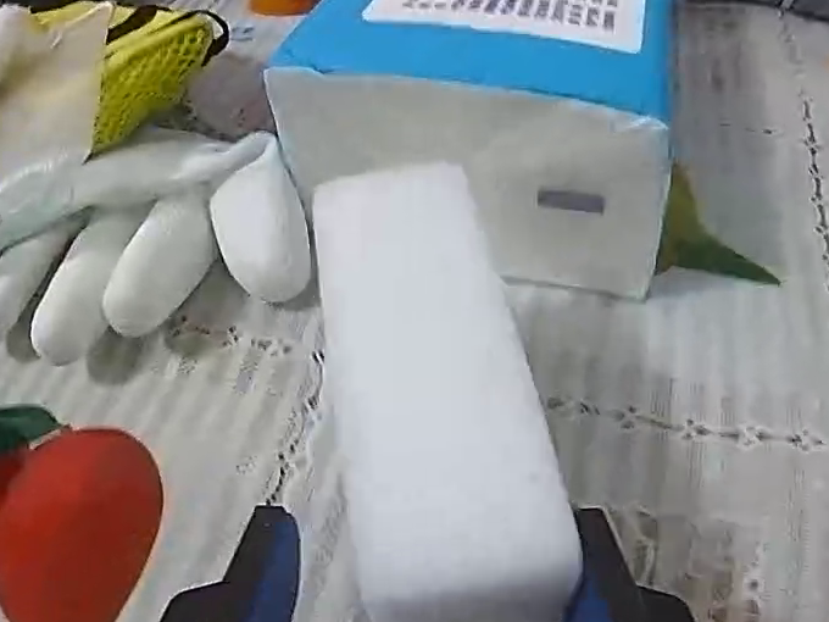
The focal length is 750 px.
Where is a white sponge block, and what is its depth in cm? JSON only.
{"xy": [456, 500], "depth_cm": 10.5}
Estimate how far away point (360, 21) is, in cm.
16.2
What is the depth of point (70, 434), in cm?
16.4
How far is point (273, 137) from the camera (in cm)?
17.9
